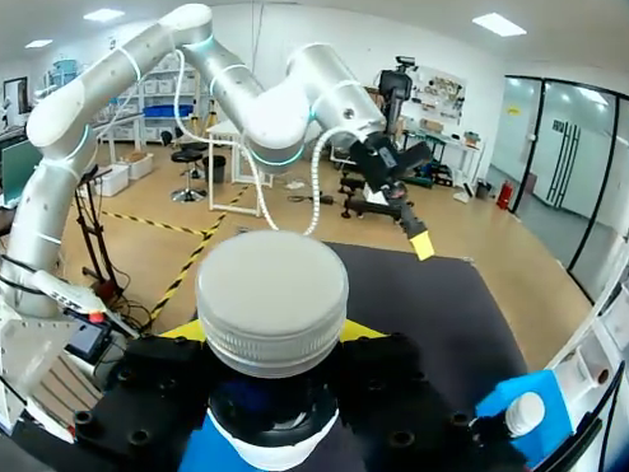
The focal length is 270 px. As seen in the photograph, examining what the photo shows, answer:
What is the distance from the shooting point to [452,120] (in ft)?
12.947

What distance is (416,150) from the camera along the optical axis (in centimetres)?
34.9

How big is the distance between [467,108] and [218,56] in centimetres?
481.9

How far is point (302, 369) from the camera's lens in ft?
0.238

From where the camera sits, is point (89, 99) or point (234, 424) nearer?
point (234, 424)

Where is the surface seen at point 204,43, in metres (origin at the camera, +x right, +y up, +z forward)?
(-0.241, 0.440, 0.462)

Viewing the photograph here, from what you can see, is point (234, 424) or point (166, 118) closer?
point (234, 424)

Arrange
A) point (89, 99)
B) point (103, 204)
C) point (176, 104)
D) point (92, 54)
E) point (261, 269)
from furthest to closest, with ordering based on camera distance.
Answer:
point (92, 54), point (103, 204), point (176, 104), point (89, 99), point (261, 269)

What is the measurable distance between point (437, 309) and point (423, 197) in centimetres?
314.2

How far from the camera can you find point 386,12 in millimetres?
3039

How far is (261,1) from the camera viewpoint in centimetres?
299.8

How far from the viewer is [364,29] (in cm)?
328.9

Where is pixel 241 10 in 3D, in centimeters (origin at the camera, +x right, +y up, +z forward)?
(-107.2, 364.2, 309.7)

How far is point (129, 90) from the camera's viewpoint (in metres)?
3.335

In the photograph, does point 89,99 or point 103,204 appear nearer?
point 89,99

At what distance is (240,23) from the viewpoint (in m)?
3.226

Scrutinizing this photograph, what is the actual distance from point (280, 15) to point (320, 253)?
4675 millimetres

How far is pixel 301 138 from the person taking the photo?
40.3 centimetres

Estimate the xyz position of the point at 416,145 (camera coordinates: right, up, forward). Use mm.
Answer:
(149, 126, 350)

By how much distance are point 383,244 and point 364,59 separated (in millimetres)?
3120

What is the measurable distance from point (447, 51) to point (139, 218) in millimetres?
4988

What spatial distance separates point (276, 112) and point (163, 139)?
7.429ft

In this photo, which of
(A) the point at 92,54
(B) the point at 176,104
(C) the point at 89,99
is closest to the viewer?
(C) the point at 89,99
